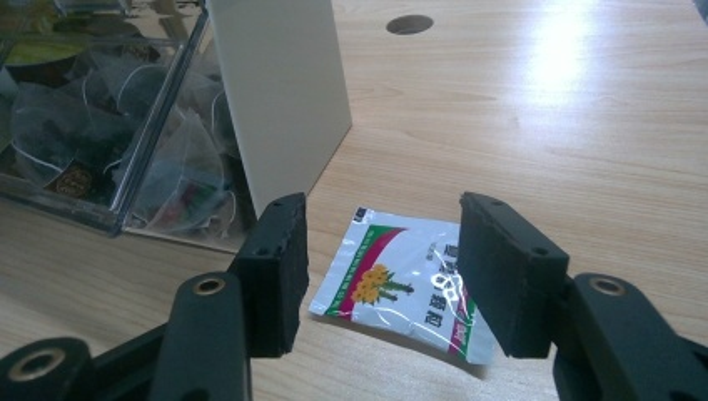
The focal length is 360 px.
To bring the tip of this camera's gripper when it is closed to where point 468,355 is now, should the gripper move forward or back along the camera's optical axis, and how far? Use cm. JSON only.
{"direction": "forward", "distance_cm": 3.7}

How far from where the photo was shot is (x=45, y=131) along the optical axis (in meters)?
0.172

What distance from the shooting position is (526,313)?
0.070 metres

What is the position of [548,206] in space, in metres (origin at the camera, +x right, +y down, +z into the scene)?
(0.107, 0.004, 0.198)

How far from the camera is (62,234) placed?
0.243 m

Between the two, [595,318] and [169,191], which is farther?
[169,191]

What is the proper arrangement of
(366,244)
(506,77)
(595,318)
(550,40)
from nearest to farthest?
(595,318)
(366,244)
(506,77)
(550,40)

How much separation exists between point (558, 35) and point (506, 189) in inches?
7.97

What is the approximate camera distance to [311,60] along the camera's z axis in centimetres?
20.8

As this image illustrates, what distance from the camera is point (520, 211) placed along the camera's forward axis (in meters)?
0.199

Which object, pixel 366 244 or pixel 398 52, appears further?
pixel 398 52

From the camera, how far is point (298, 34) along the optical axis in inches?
7.56

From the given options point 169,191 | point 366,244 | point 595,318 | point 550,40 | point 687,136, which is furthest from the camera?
point 550,40

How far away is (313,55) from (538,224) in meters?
0.156

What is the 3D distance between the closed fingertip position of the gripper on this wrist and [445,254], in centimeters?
7.8

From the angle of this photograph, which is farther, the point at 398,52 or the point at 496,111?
the point at 398,52

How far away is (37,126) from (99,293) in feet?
0.311

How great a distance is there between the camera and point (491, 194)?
0.211 metres

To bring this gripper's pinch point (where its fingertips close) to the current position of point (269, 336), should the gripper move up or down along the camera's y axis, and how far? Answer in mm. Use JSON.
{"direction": "down", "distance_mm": 22}

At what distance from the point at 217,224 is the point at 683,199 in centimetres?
24.0

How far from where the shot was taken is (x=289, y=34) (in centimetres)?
18.5

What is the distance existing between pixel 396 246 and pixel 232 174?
0.295 ft

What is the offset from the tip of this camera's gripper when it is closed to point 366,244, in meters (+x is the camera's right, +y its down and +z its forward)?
(-0.002, 0.017, 0.082)

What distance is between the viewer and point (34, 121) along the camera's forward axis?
0.562 ft

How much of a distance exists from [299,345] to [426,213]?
98 mm

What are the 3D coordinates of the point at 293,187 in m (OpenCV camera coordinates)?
(-0.035, -0.007, 0.214)

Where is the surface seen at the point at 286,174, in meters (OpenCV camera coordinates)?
(-0.038, -0.014, 0.205)
